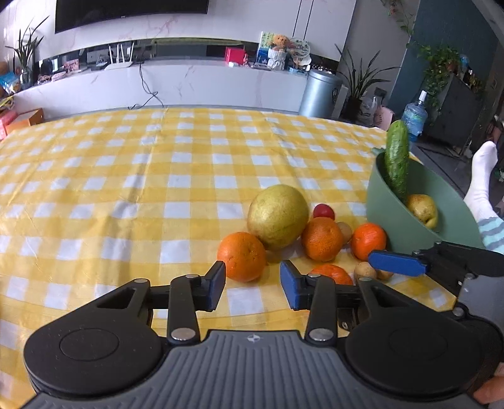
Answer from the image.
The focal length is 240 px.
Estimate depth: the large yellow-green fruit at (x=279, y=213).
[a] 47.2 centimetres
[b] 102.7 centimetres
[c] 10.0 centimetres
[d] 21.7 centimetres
[d] 21.7 centimetres
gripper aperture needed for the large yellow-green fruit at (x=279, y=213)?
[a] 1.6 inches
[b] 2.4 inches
[b] 2.4 inches
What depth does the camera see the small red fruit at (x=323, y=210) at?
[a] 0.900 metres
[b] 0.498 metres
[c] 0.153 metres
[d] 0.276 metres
[d] 0.276 metres
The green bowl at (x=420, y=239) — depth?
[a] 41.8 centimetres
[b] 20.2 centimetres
[b] 20.2 centimetres
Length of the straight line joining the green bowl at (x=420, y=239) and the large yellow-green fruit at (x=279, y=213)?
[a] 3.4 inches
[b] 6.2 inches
[b] 6.2 inches
